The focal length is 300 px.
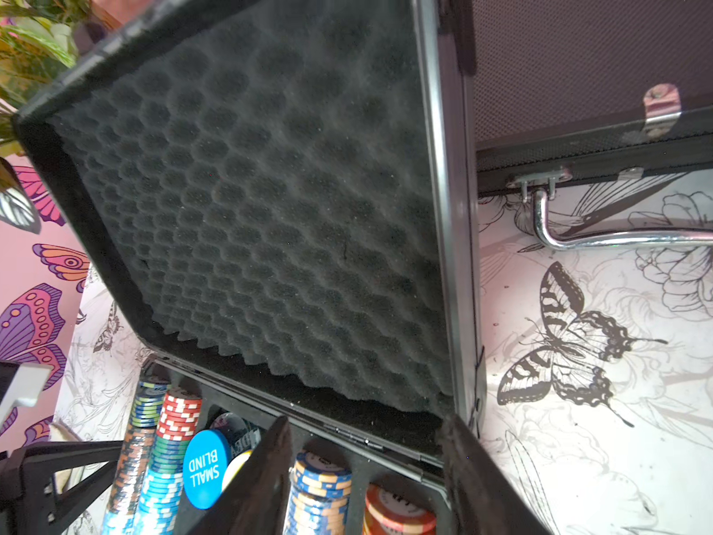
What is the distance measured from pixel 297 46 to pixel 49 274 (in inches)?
30.61

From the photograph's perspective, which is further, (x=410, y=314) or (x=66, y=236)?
(x=66, y=236)

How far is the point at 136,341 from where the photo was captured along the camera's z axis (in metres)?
0.442

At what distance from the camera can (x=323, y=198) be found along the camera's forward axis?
0.141 meters

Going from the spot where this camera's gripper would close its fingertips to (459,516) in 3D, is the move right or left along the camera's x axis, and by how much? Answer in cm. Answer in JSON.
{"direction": "right", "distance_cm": 2.5}

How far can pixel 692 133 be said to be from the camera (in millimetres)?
134

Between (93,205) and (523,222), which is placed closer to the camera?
(523,222)

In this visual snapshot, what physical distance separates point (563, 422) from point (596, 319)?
2.35 inches

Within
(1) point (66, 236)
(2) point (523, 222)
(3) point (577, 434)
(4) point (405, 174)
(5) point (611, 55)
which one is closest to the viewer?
(4) point (405, 174)

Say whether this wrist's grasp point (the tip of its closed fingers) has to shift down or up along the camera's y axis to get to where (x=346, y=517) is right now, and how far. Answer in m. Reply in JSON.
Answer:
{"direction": "down", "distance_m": 0.088}

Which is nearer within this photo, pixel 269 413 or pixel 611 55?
pixel 611 55

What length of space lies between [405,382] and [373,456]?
0.145 feet

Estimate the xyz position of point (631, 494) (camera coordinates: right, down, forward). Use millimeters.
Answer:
(143, 110, 153)

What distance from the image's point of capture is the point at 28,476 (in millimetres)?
252

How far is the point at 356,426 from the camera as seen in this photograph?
0.583 ft

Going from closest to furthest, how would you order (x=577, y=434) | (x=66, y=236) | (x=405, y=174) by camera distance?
(x=405, y=174) < (x=577, y=434) < (x=66, y=236)

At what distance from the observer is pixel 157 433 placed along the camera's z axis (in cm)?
25.7

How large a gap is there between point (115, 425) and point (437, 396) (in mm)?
481

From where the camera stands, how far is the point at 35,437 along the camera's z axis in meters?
0.586

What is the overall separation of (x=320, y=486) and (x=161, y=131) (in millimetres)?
208

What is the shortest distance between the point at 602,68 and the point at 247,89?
170mm

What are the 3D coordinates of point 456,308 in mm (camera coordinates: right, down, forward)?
(35, 13, 105)

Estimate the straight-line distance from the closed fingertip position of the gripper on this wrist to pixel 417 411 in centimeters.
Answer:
8.4

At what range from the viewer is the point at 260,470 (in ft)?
0.240

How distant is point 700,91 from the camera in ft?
0.399

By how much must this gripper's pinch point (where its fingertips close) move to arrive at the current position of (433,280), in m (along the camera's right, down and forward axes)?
(0.031, -0.044, 0.037)

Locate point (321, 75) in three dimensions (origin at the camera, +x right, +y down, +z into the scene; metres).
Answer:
(-0.013, -0.066, 0.110)
